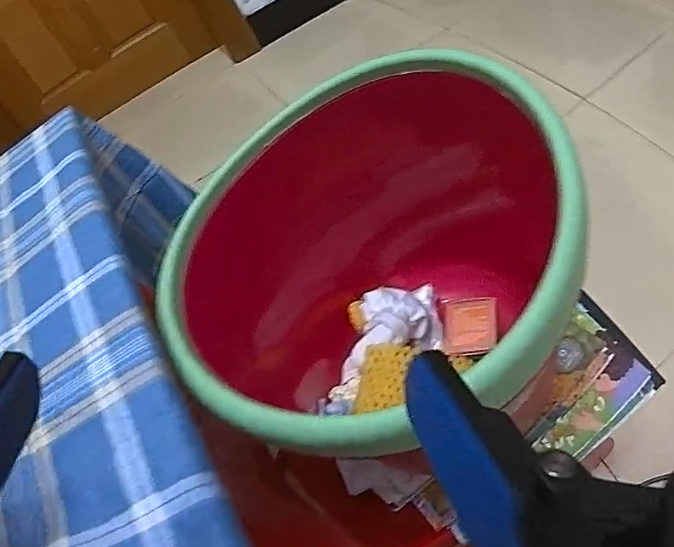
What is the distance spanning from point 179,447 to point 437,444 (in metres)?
0.130

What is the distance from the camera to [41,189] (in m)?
0.361

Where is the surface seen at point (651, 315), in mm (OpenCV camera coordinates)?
(494, 77, 703)

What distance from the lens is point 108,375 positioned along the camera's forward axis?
0.229 meters

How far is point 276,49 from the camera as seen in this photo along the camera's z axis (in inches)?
61.32

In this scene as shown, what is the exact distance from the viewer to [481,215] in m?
0.400

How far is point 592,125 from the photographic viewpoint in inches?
37.66

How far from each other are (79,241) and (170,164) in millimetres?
1140

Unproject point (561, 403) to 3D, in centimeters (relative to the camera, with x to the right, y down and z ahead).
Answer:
(20.1, 11.6, 42.0)

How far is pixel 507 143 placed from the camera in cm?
30.2

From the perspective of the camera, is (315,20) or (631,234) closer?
(631,234)

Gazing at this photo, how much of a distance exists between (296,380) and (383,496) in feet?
0.432

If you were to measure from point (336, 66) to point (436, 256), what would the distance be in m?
1.071

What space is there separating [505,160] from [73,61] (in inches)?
66.60

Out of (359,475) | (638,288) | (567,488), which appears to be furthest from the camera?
(638,288)

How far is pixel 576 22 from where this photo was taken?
1164 millimetres

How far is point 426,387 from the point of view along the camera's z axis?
0.107 meters

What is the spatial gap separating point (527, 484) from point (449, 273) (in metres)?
0.412

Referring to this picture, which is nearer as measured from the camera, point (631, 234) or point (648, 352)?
point (648, 352)

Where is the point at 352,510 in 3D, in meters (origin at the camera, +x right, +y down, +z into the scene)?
(0.021, 0.203, 0.416)

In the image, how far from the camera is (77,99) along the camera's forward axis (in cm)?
159.8

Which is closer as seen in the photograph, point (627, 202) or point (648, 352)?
point (648, 352)

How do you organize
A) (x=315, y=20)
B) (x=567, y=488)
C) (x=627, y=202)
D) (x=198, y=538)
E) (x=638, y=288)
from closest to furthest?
(x=567, y=488)
(x=198, y=538)
(x=638, y=288)
(x=627, y=202)
(x=315, y=20)
